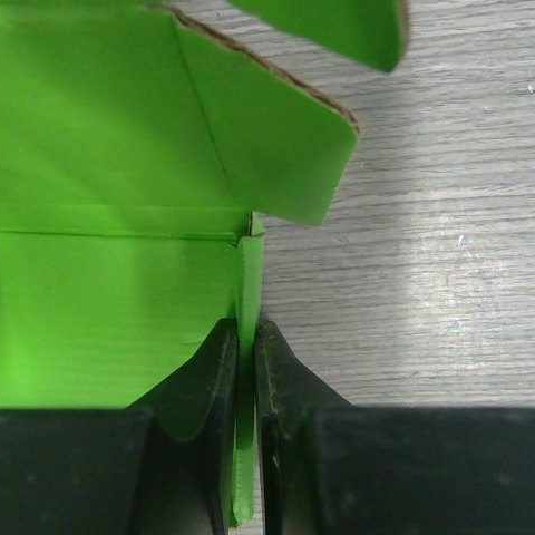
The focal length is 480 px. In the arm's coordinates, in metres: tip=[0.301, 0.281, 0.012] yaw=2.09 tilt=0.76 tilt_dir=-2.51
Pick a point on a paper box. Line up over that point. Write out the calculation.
Paper box: pixel (45, 147)
Where the gripper would land: (244, 330)
Offset right in the picture: about -0.034 m
Offset up in the picture: about 0.049 m
Picture right, in the arm's axes = (cos(yaw), sin(yaw)) = (cos(2.09), sin(2.09)) = (-0.496, 0.868)
Picture up, in the arm's axes = (-sin(yaw), cos(yaw)) = (-0.868, -0.496)
Move = offset right * picture right + offset up * picture up = -0.034 * (-0.496, 0.868) + 0.049 * (-0.868, -0.496) = (-0.026, -0.054) m
New position = tip + move = (0.301, 0.281) + (-0.026, -0.054) = (0.275, 0.227) m
Distance to move = sqrt((-0.026)^2 + (-0.054)^2) = 0.060 m
Lined up before moving (within 0.02 m)? 0.060 >= 0.02, so no
